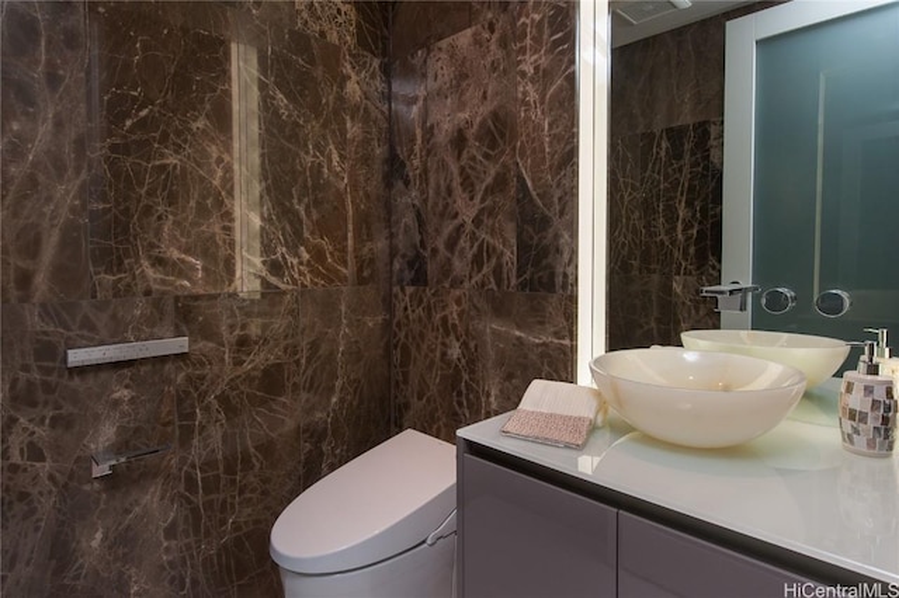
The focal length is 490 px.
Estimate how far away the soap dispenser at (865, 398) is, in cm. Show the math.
Endpoints: (869, 341), (869, 456)
Physical span ≈ 19.8 cm
Span in the image = 456 - 341 = 115 px
Distance from the camera = focal length · physical span / span in the image = 490 · 19.8 / 115 = 84.4 cm
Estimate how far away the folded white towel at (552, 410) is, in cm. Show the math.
Endpoints: (502, 431), (602, 398)
Physical span ≈ 21.2 cm
Span in the image = √((602 - 502)² + (431 - 398)²) = 105 px
Distance from the camera = focal length · physical span / span in the image = 490 · 21.2 / 105 = 98.9 cm
